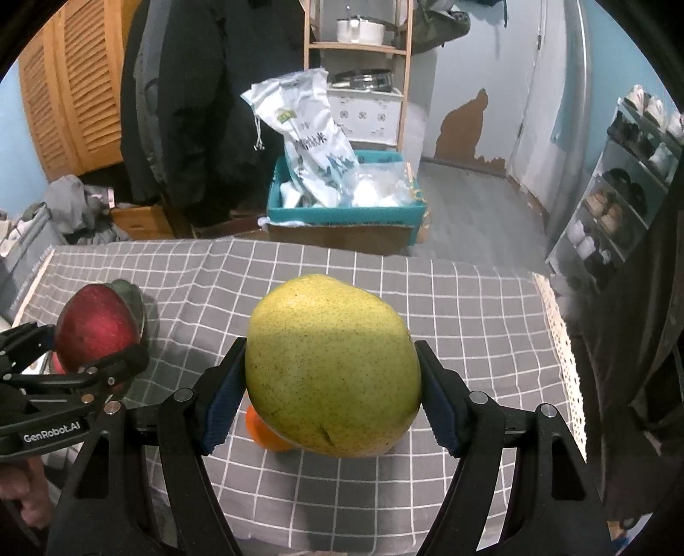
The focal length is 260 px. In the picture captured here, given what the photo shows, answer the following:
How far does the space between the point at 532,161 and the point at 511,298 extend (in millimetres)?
1540

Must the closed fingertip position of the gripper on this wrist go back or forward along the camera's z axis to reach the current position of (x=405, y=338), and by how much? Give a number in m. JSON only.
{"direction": "back", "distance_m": 0.038}

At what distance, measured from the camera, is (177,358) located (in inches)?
11.19

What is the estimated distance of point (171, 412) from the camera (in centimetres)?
6.2

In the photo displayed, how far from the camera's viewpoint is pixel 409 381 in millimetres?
83

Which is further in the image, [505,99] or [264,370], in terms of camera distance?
[505,99]

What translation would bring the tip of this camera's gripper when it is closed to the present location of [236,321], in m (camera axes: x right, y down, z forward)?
(-0.129, 0.024, 0.210)

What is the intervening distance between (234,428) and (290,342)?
0.810 ft

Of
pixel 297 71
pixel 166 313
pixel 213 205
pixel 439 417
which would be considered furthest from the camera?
pixel 213 205

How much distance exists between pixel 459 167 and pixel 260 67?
149.2 cm

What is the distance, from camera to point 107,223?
781 mm

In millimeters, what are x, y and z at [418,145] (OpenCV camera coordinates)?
(387, -582, 1023)

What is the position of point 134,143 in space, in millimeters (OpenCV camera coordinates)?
(-543, -370, 507)

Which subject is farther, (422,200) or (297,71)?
(297,71)

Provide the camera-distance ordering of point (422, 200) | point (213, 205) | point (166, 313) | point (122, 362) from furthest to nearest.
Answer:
point (213, 205)
point (422, 200)
point (166, 313)
point (122, 362)

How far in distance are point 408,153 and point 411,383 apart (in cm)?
118.7

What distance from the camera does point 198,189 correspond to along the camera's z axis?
608 mm

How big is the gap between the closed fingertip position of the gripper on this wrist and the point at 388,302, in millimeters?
257

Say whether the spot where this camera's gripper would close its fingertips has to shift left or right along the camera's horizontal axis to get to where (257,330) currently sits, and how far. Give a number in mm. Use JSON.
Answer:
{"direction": "left", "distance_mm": 27}

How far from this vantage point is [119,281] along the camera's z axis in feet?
1.072

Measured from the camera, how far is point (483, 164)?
1.472 meters

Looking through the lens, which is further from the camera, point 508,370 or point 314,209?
point 314,209

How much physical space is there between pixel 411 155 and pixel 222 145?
0.828 m

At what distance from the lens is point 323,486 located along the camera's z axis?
20.7 centimetres

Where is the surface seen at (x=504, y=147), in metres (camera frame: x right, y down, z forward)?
(1.170, -0.874, 1.339)

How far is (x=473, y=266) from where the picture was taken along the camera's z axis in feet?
1.283

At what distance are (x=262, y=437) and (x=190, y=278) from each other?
0.269 m
